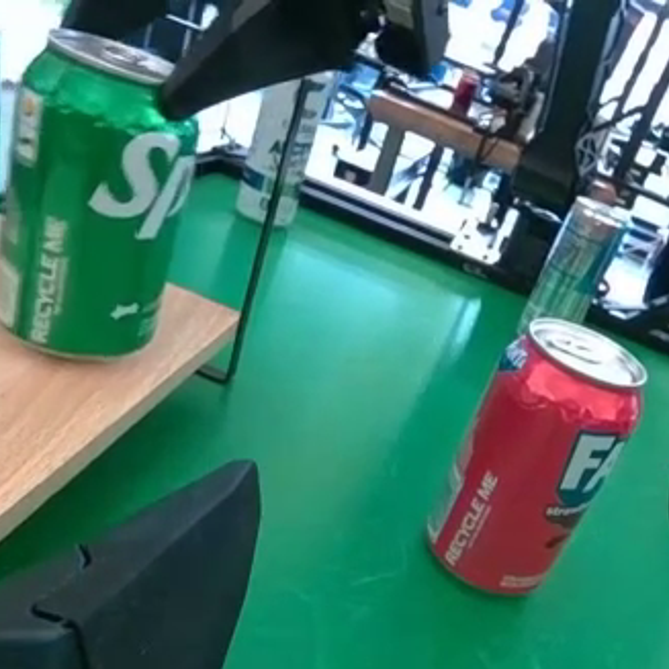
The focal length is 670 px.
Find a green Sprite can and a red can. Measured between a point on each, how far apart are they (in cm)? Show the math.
Green Sprite can: pixel (101, 176), depth ≈ 25.5 cm
Red can: pixel (559, 406), depth ≈ 27.8 cm
Offset across the image ≈ 20.3 cm
Depth offset = 27.8 - 25.5 = 2.3 cm
Straight-line distance = sqrt(offset across the image^2 + depth offset^2) = sqrt(20.3^2 + 2.3^2) = 20.4 cm
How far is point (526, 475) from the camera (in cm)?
29.6
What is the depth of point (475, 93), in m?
2.151
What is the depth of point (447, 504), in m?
0.334
